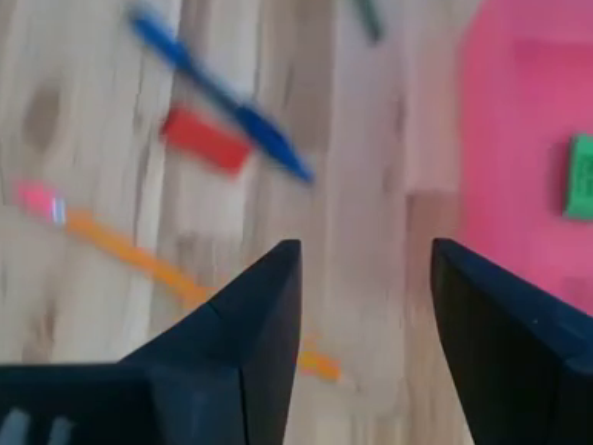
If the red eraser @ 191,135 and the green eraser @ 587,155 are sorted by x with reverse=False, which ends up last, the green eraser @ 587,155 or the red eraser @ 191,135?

the green eraser

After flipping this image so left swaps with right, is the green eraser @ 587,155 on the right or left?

left

